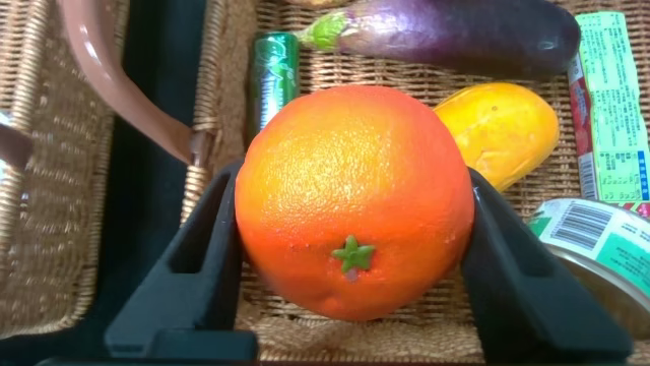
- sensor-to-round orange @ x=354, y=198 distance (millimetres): 80
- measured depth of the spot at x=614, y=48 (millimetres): 199
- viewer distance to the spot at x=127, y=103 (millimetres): 119
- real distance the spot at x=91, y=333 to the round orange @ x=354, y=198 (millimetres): 214
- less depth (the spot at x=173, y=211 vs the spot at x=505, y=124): spot at x=505, y=124
